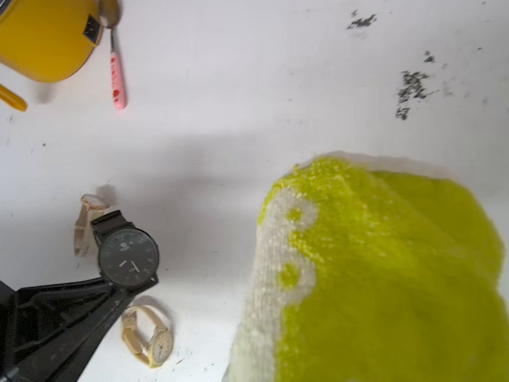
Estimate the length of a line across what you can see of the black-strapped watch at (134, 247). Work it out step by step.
True size ≈ 3.7 cm
Opposite edges: (98, 254), (156, 244)
Apparent size = √((156 - 98)² + (254 - 244)²) = 59 px
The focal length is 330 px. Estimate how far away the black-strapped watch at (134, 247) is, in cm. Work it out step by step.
Distance = focal length · true size / apparent size = 330 · 3.7 / 59 = 20.7 cm
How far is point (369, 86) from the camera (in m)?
0.340
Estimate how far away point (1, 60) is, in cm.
44.7
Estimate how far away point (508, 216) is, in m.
0.280
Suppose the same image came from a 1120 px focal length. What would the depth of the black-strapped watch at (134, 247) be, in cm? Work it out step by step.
Distance = focal length · true size / apparent size = 1120 · 3.7 / 59 = 70.2 cm
